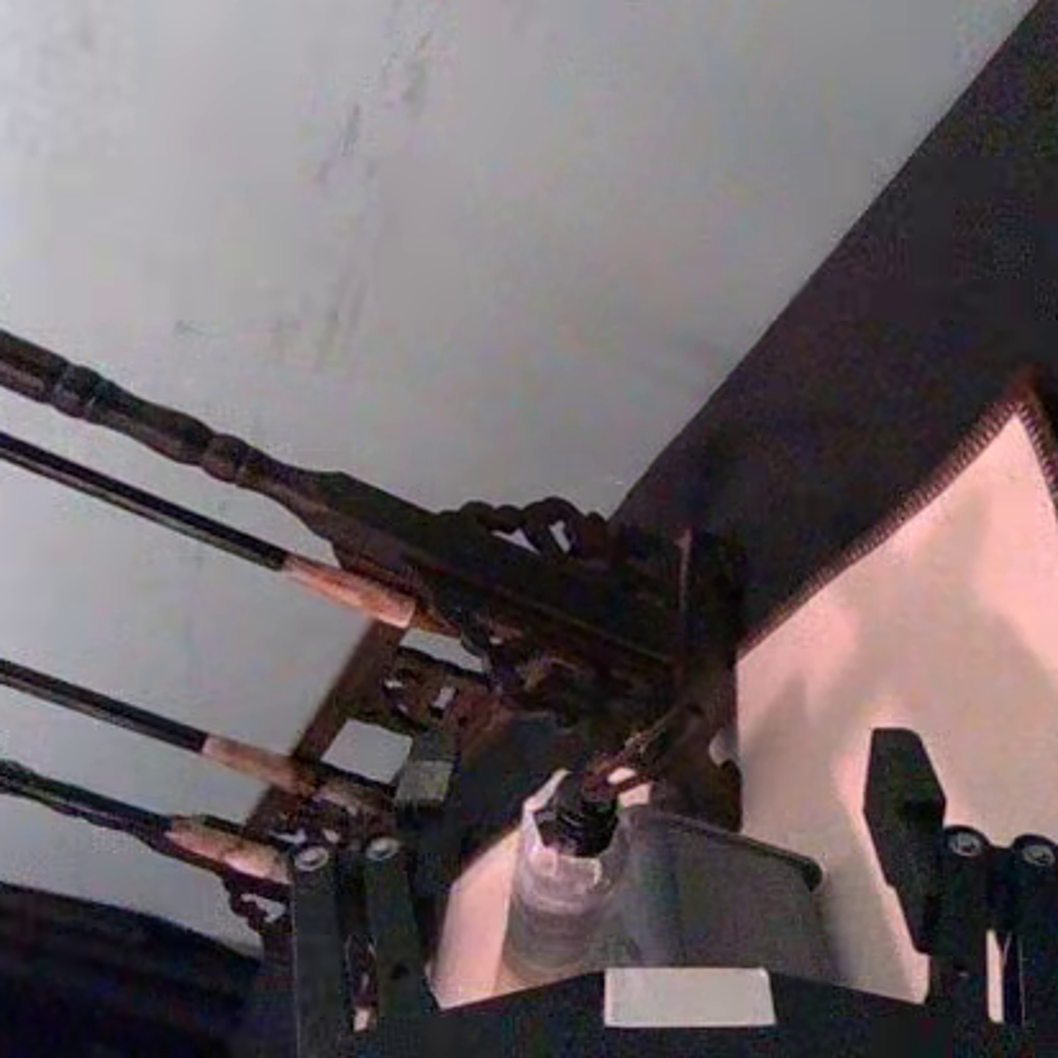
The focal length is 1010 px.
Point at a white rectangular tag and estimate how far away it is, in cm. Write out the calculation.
Location: (639, 995)
Edges: (605, 999), (772, 999)
Size in pixels = 772 - 605 = 167 px
True size ≈ 1.7 cm
Depth = focal length · true size / size in pixels = 1010 · 1.7 / 167 = 10.3 cm
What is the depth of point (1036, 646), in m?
0.20
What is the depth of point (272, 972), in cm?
86.1
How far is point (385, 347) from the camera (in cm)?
45.1
